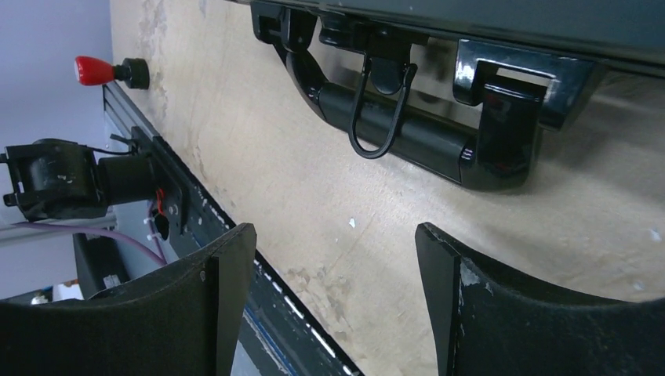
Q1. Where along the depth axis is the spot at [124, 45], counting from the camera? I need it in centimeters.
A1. 50.9 cm

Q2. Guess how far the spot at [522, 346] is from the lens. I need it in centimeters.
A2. 6.5 cm

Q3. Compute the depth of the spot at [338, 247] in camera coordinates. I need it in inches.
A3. 9.2 in

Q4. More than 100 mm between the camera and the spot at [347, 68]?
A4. Yes

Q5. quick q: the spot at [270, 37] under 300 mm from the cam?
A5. Yes

